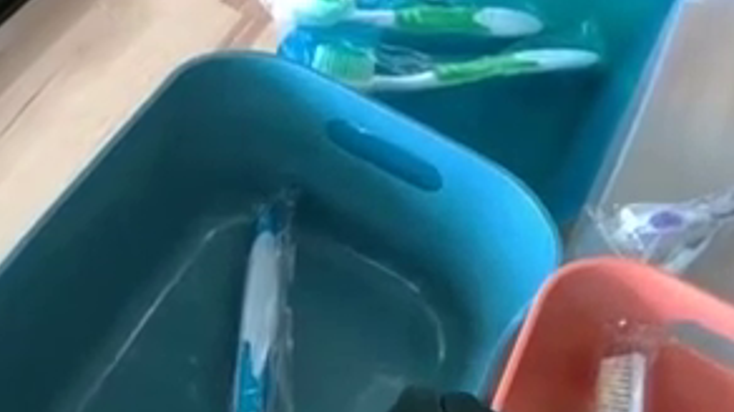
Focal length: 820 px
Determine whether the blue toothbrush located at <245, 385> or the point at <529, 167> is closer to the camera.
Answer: the blue toothbrush located at <245, 385>
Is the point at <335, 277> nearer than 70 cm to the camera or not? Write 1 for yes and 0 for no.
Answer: 1
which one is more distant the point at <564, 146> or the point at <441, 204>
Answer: the point at <564, 146>
